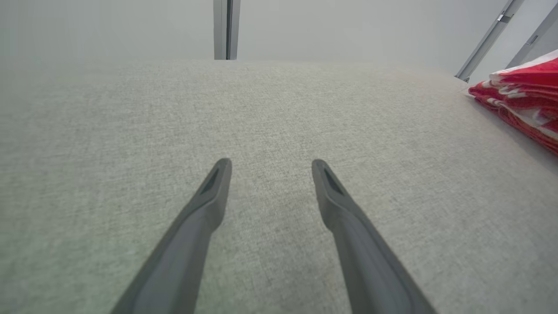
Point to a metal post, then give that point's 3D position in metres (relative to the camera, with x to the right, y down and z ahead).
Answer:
[222, 28], at (-0.140, -0.296, 0.516)

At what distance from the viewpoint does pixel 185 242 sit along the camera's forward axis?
0.064 meters

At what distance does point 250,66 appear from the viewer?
0.266m

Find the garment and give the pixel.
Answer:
(525, 102)

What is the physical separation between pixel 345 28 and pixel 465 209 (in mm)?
637

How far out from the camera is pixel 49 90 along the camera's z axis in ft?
0.541

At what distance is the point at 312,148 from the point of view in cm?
15.7

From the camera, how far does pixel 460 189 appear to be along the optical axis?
153 millimetres

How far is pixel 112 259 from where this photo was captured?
3.34 inches

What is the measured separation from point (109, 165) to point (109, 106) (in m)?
0.067

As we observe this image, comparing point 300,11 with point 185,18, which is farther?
point 300,11

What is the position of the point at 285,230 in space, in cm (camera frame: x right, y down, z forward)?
(0.3, 4.1, 10.7)

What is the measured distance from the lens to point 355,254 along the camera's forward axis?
0.210 feet

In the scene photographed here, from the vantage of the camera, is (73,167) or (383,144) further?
(383,144)

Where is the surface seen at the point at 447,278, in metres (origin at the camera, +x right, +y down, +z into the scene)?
(0.085, 0.066, 0.104)

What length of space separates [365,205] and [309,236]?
4.2cm

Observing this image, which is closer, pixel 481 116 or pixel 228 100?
pixel 228 100

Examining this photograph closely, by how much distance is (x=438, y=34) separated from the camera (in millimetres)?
736

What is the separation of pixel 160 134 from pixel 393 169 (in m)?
0.165
